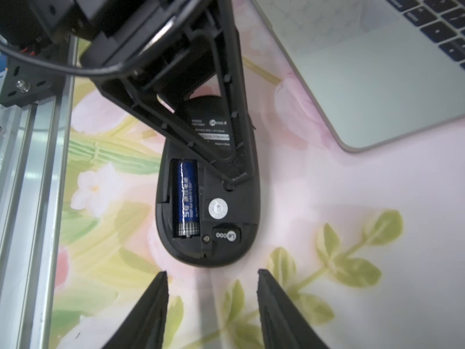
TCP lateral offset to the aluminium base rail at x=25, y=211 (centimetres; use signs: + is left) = 16
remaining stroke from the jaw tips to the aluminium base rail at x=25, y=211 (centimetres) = 7
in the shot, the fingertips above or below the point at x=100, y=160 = below
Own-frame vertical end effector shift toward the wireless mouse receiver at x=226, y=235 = up
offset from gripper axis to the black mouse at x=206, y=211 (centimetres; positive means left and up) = (0, 2)
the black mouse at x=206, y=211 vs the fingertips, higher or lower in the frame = higher
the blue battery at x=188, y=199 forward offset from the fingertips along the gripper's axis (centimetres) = 3
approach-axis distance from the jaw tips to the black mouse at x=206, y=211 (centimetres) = 2
